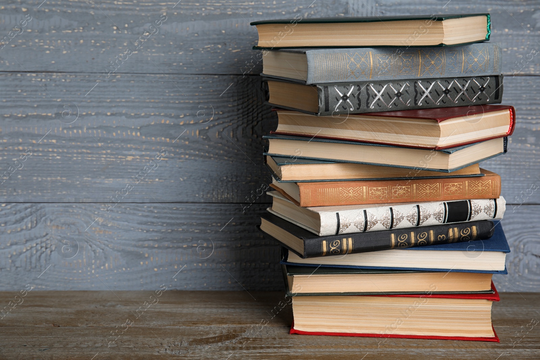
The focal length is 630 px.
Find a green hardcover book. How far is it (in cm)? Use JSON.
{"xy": [374, 31], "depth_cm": 54.9}
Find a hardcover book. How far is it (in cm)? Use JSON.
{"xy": [383, 153], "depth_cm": 56.2}
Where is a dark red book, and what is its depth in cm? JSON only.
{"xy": [405, 126], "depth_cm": 54.7}
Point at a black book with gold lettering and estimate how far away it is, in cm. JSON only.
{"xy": [370, 238], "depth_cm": 56.2}
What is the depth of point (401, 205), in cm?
57.4
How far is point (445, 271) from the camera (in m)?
0.579
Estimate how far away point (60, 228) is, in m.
0.693
